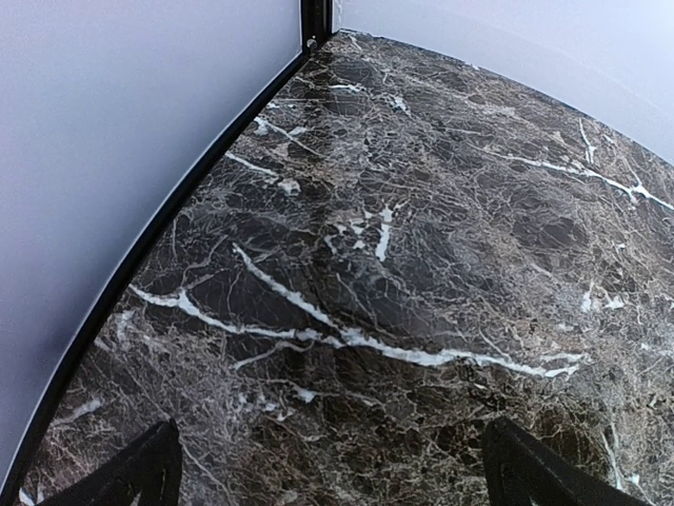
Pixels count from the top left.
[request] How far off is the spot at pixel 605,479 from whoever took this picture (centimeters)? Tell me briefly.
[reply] The spot at pixel 605,479 has a depth from the camera of 14 cm.
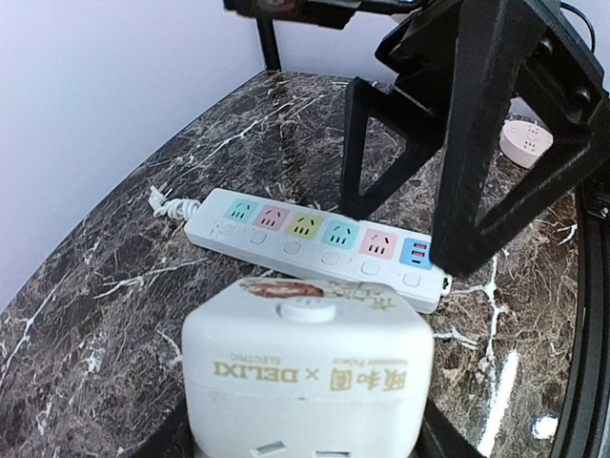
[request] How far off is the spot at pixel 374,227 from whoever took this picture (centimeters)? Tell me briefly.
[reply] The spot at pixel 374,227 has a depth from the camera of 34 cm.
